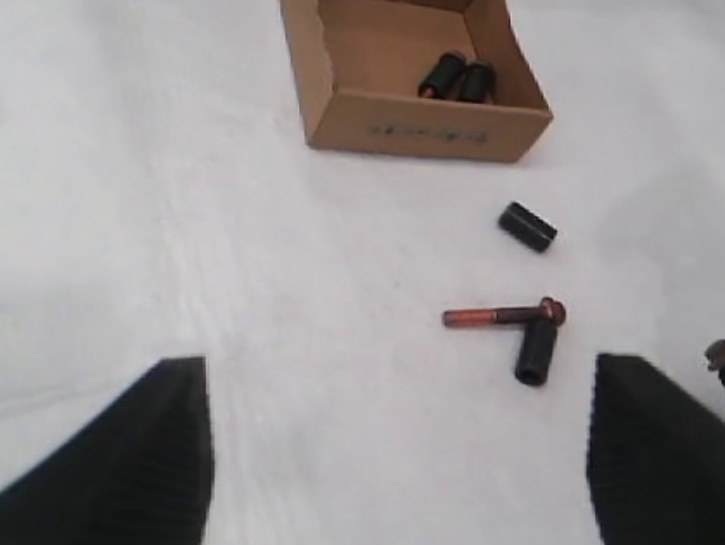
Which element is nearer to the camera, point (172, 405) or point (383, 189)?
point (172, 405)

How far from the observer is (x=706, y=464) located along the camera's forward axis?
8.7cm

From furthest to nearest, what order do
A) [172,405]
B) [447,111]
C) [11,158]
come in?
[447,111]
[11,158]
[172,405]

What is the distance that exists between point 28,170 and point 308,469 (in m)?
0.214

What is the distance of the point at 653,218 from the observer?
1.989 feet

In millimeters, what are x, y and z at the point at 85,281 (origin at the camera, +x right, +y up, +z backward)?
(-138, -4, -437)

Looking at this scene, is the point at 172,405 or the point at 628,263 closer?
the point at 172,405

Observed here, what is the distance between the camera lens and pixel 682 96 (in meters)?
0.698

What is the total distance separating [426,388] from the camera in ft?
1.547

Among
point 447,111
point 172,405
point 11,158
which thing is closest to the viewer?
point 172,405

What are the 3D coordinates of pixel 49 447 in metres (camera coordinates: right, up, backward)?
(-0.137, -0.076, -0.392)

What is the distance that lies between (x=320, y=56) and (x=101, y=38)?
135mm

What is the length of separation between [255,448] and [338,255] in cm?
12.5

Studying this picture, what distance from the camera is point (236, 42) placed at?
0.556 meters

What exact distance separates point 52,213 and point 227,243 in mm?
91

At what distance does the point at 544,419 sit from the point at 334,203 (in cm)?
17.4

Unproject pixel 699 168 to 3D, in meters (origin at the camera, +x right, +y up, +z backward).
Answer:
(0.262, 0.081, -0.655)

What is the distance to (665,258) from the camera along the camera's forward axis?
58.8 cm

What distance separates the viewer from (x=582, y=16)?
0.710m

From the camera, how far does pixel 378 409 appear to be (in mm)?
456

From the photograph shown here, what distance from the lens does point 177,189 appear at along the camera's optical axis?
48.2 centimetres

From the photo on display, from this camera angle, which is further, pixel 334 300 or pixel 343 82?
pixel 343 82

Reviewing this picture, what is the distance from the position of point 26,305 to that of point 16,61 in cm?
15.7
